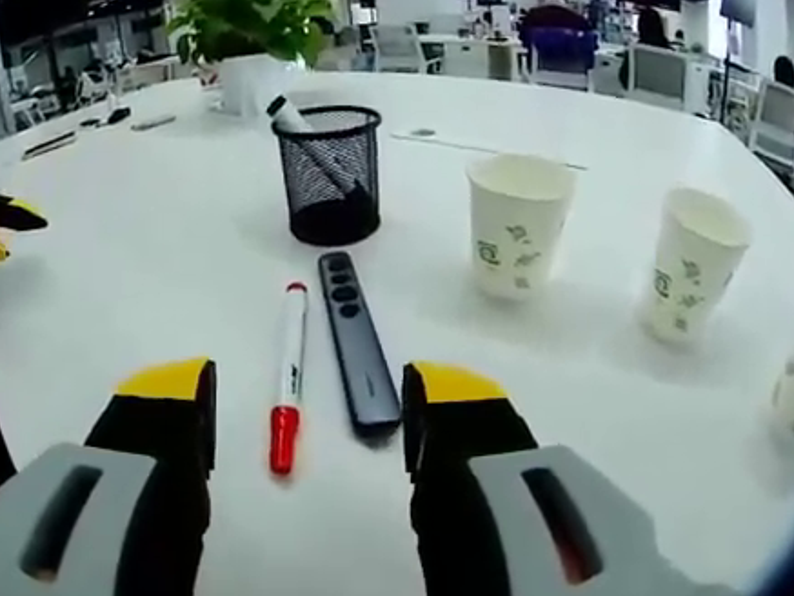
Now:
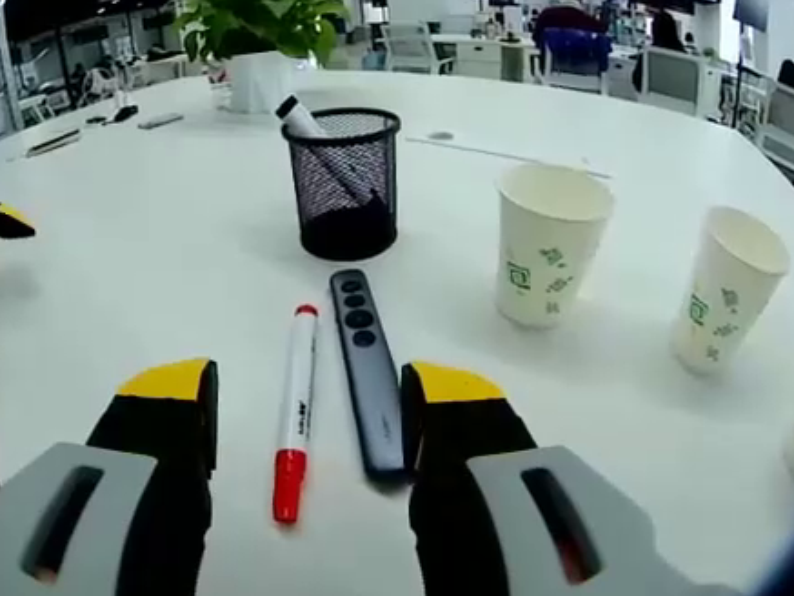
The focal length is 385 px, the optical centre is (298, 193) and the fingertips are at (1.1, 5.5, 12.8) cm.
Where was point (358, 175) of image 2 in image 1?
[342, 166]
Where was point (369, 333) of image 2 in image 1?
[354, 306]
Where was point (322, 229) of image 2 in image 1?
[310, 218]
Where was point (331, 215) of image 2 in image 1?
[319, 205]
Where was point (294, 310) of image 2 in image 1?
[285, 287]
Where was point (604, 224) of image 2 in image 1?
[566, 203]
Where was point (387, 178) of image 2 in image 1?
[369, 169]
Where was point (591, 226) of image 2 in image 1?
[554, 205]
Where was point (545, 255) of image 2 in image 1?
[511, 232]
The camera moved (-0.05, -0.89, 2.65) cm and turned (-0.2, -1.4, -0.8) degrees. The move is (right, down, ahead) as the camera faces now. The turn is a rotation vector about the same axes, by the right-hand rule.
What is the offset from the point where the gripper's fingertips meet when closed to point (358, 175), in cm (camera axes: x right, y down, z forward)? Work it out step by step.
Match in image 1: (342, 166)
Lens distortion: small
Corrected for the turn = (342, 166) rotated by (0.2, 1.4, 0.8) degrees = (352, 165)
Parallax in y = 165 − 175 = -10 px
Pixels from centre = 165 − 193 = -28 px
Depth = (focal length × move down − pixels from centre × move ahead) / parallax = (385 × (-0.89) − (-28) × 2.65) / (-10) = (-342.65 − (-74.2)) / (-10) = -268.45 / (-10) = 26.8 cm
Right of the camera = (x − centre x) × depth / focal length = (358 − 298) × 26.8 / 385 = 4.2 cm
Down from the camera = (y − centre y) × depth / focal length = (175 − 193) × 26.8 / 385 = -1.3 cm
Offset = (right, down, depth) − fingertips = (4.2, -1.3, 26.8) − (1.1, 5.5, 12.8) = (3.1, -6.8, 14.0) cm
Would the fingertips close on that exact spot? no
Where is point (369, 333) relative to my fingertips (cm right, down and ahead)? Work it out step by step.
Match in image 1: (354, 306)
Lens distortion: too large to triangulate
Depth by eye ≈ 19.8 cm
Right of the camera ≈ 3.9 cm
Down from the camera ≈ 7.6 cm
Offset = (right, down, depth) − fingertips = (3.9, 7.6, 19.8) − (1.1, 5.5, 12.8) = (2.8, 2.1, 7.0) cm
Would the fingertips close on that exact spot? no
